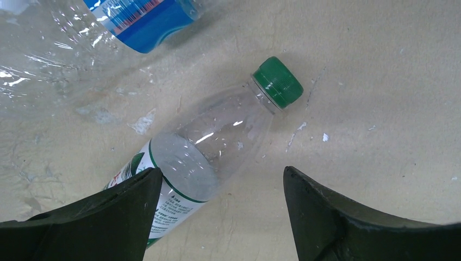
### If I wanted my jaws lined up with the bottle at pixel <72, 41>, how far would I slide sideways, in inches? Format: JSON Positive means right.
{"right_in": -4.8}

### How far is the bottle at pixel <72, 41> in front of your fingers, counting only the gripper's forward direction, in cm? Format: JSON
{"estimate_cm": 9.7}

